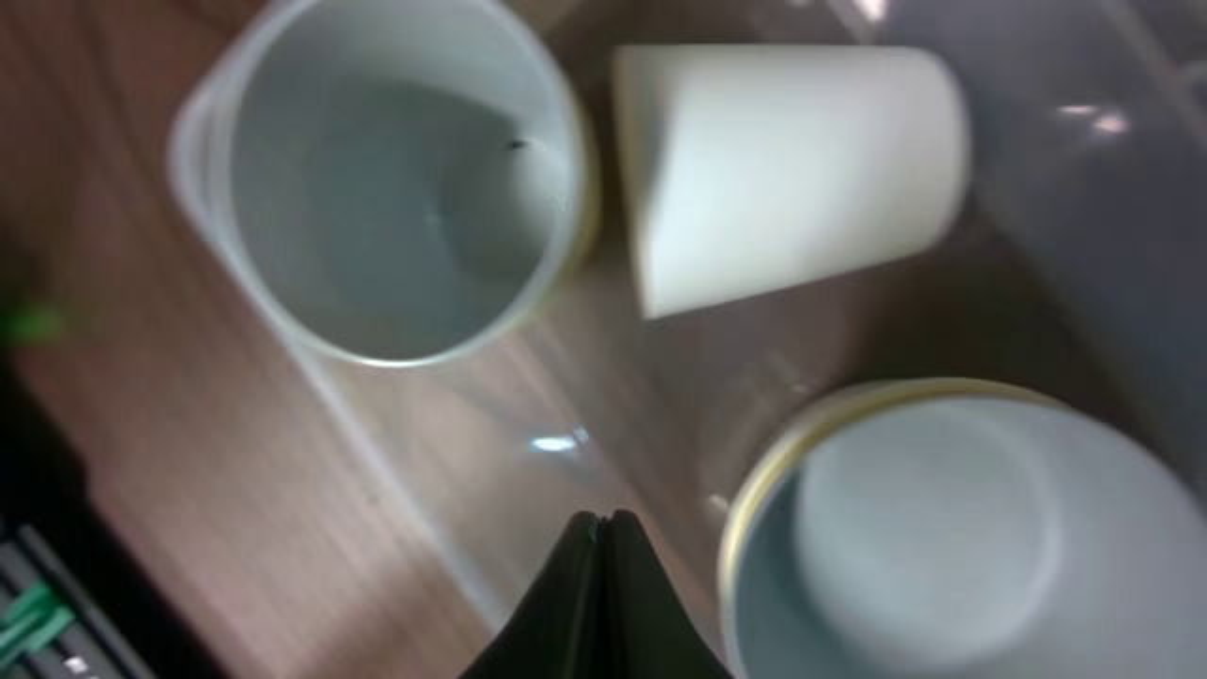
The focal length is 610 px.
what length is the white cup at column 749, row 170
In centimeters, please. 8.4 centimeters
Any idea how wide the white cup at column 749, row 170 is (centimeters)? 5.8 centimeters
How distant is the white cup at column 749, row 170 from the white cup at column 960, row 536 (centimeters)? 15.4 centimeters
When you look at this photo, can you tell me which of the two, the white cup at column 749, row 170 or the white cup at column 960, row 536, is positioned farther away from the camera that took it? the white cup at column 960, row 536
